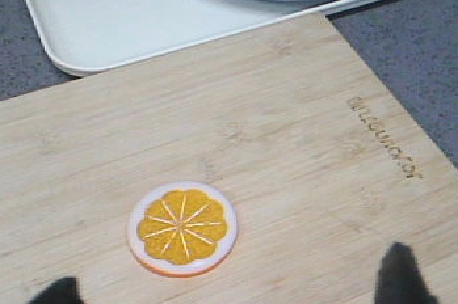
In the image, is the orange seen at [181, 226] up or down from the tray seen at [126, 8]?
down
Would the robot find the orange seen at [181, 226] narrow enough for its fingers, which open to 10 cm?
Yes.
